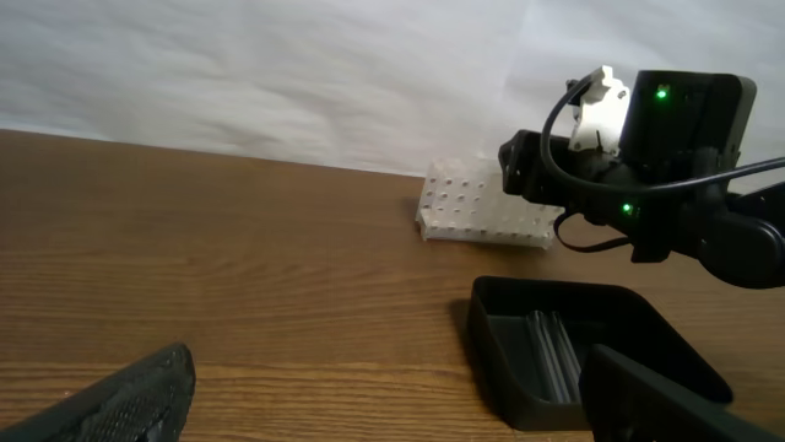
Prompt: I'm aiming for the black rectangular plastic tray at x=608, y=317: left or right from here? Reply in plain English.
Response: To grasp the black rectangular plastic tray, the jaws have to slide right.

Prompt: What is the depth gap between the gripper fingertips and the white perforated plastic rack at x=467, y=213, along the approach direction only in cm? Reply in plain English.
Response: Depth-wise, along the approach, the white perforated plastic rack at x=467, y=213 lies in front of the fingers by 38.8 cm.

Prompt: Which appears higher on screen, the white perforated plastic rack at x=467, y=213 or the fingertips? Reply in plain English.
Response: In the image, the white perforated plastic rack at x=467, y=213 appears higher than the fingertips.

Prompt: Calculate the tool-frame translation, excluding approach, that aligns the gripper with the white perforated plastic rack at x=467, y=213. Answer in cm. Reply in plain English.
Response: The sideways and vertical offset from the gripper's axis to the white perforated plastic rack at x=467, y=213 is 8.0 cm to the right and 14.0 cm down.

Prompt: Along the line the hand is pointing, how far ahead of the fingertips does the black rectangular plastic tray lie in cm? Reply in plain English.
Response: Projected onto the approach axis, the distance from the fingertips to the black rectangular plastic tray comes to 26.3 cm.

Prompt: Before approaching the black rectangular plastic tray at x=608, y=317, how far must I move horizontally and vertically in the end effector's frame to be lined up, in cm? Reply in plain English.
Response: In gripper coordinates, pointing the fingers straight at the black rectangular plastic tray at x=608, y=317 calls for a shift of 21.5 cm to the right and 19.5 cm down.

